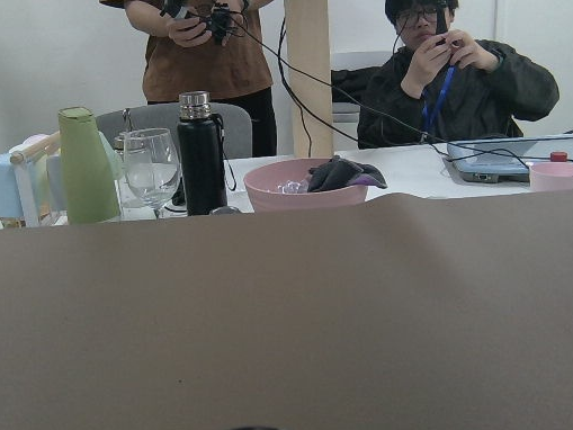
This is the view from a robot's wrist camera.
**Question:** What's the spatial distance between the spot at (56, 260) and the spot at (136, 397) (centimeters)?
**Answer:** Looks like 26.8 cm.

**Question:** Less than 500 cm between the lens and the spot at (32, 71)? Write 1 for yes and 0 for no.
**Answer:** 1

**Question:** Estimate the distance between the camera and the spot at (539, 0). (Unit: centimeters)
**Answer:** Maybe 241.9 cm.

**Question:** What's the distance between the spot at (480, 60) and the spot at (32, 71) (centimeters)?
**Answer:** It comes to 200.6 cm.

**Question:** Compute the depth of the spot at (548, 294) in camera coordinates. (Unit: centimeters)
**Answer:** It's roughly 42.8 cm from the lens.

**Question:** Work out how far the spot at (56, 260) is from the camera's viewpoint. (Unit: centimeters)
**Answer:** About 55.2 cm.

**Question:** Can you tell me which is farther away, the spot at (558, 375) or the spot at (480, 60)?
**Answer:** It would be the spot at (480, 60).

